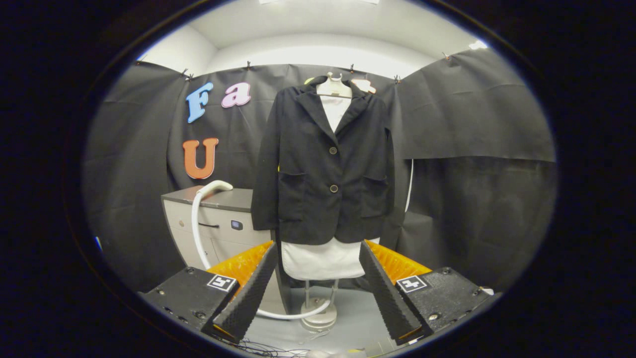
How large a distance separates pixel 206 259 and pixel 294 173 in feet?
1.472

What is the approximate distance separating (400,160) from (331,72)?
35.16 inches

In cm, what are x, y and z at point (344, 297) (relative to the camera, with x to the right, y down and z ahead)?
(17.6, 106.9, 92.9)

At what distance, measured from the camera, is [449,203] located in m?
0.672

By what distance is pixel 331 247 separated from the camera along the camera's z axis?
1.513 feet

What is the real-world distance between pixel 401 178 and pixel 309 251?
0.848 metres

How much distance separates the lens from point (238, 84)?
79.5 centimetres

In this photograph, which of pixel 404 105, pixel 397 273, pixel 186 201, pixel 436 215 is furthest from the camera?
pixel 404 105

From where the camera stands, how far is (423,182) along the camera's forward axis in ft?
3.001

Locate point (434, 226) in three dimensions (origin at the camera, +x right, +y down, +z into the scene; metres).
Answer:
(0.707, 0.335, 0.791)

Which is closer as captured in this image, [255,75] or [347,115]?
[347,115]

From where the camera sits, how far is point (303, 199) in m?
0.458

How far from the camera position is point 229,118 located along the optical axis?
82.5 centimetres

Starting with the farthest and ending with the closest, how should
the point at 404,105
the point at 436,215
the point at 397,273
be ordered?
the point at 404,105
the point at 436,215
the point at 397,273

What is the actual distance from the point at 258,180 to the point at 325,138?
245 mm

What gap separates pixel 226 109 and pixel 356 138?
89.4 cm

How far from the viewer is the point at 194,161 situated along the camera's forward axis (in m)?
0.804

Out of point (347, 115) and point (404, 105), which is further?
point (404, 105)

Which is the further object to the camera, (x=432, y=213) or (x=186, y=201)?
(x=432, y=213)

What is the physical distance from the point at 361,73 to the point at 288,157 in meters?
1.099

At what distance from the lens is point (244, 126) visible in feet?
2.792

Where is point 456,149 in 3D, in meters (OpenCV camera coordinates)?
(0.646, -0.173, 0.546)

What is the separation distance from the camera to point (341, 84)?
521mm
